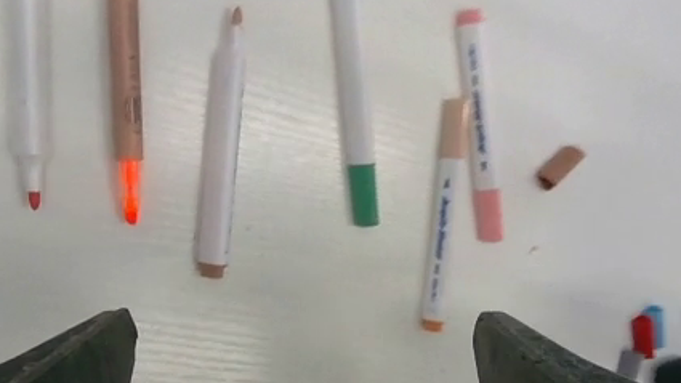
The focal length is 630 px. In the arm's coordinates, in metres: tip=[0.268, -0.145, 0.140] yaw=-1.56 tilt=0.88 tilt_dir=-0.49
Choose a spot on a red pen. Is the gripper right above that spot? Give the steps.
Red pen: at (23, 37)
Going straight down, the gripper lands at: (158, 254)
Offset right in the image ≈ -0.046 m
Offset up in the image ≈ 0.082 m
Image right, in the arm's axes = (cos(yaw), sin(yaw)) = (cos(-1.56), sin(-1.56)) = (0.011, -1.000)
Image up, in the arm's axes = (-sin(yaw), cos(yaw)) = (1.000, 0.011)
Move = offset right · image right + offset up · image up = -0.046 · (0.011, -1.000) + 0.082 · (1.000, 0.011) = (0.081, 0.047) m
New position = tip + move = (0.268, -0.145) + (0.081, 0.047) = (0.349, -0.098) m
Length of the move = √(0.081² + 0.047²) = 0.094 m
Lined up (within 0.02 m)? 0.094 ≥ 0.02, so no
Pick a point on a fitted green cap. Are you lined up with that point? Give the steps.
Fitted green cap: at (362, 194)
Going straight down, the gripper lands at: (158, 254)
Offset right in the image ≈ 0.096 m
Offset up in the image ≈ 0.022 m
Image right, in the arm's axes = (cos(yaw), sin(yaw)) = (cos(-1.56), sin(-1.56)) = (0.011, -1.000)
Image up, in the arm's axes = (-sin(yaw), cos(yaw)) = (1.000, 0.011)
Move = offset right · image right + offset up · image up = 0.096 · (0.011, -1.000) + 0.022 · (1.000, 0.011) = (0.023, -0.096) m
New position = tip + move = (0.268, -0.145) + (0.023, -0.096) = (0.291, -0.241) m
Length of the move = √(0.023² + (-0.096)²) = 0.099 m
Lined up (within 0.02 m)? 0.099 ≥ 0.02, so no
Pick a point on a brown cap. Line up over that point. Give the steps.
Brown cap: at (560, 164)
Going straight down, the gripper lands at: (158, 254)
Offset right in the image ≈ 0.232 m
Offset up in the image ≈ 0.035 m
Image right, in the arm's axes = (cos(yaw), sin(yaw)) = (cos(-1.56), sin(-1.56)) = (0.011, -1.000)
Image up, in the arm's axes = (-sin(yaw), cos(yaw)) = (1.000, 0.011)
Move = offset right · image right + offset up · image up = 0.232 · (0.011, -1.000) + 0.035 · (1.000, 0.011) = (0.038, -0.232) m
New position = tip + move = (0.268, -0.145) + (0.038, -0.232) = (0.306, -0.377) m
Length of the move = √(0.038² + (-0.232)²) = 0.235 m
Lined up already (within 0.02 m)? 0.235 ≥ 0.02, so no
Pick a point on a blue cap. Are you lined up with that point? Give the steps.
Blue cap: at (657, 322)
Going straight down, the gripper lands at: (158, 254)
Offset right in the image ≈ 0.344 m
Offset up in the image ≈ -0.076 m
Image right, in the arm's axes = (cos(yaw), sin(yaw)) = (cos(-1.56), sin(-1.56)) = (0.011, -1.000)
Image up, in the arm's axes = (-sin(yaw), cos(yaw)) = (1.000, 0.011)
Move = offset right · image right + offset up · image up = 0.344 · (0.011, -1.000) + (-0.076) · (1.000, 0.011) = (-0.072, -0.345) m
New position = tip + move = (0.268, -0.145) + (-0.072, -0.345) = (0.196, -0.490) m
Length of the move = √((-0.072)² + (-0.345)²) = 0.352 m
Lined up (within 0.02 m)? 0.352 ≥ 0.02, so no
